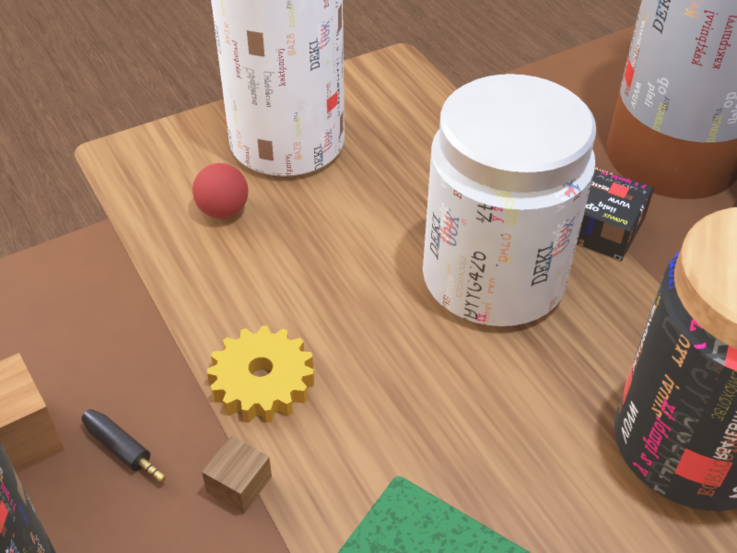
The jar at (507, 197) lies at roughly 39.5 centimeters from the camera.
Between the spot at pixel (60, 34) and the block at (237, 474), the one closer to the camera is the block at (237, 474).
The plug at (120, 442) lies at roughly 40.1 centimeters from the camera.
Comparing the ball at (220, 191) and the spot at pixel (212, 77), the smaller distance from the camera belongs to the ball at (220, 191).
